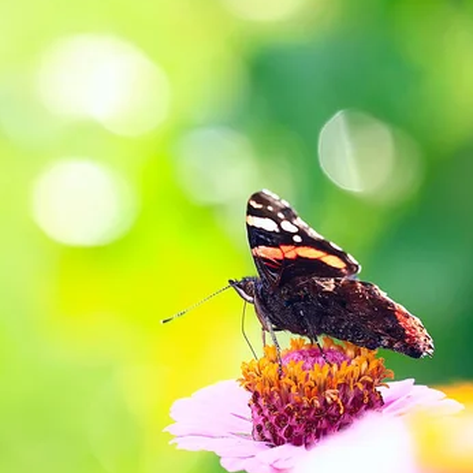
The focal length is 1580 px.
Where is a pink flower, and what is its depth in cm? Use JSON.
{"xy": [291, 406], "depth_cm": 22.3}
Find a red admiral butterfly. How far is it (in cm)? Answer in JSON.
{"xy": [317, 286], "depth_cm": 23.5}
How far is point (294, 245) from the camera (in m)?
0.236
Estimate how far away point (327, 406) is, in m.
0.225
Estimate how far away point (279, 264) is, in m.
0.236
